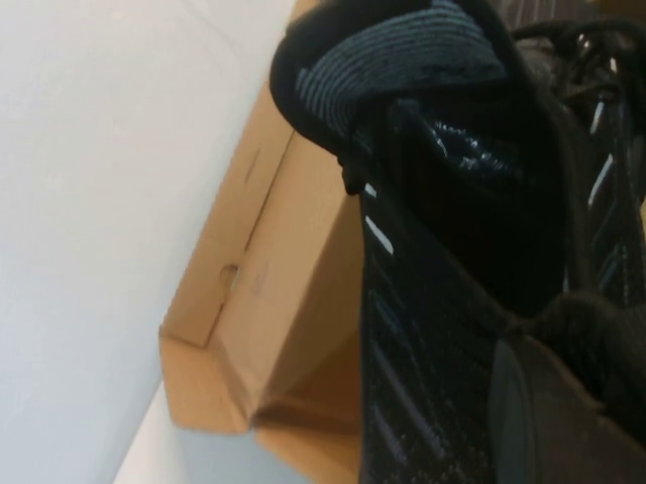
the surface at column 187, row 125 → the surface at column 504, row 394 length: 444 millimeters.
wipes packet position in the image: Wipes packet not found.
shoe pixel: column 475, row 252
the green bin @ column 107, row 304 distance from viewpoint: Not in frame.
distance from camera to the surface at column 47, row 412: 497 millimeters.
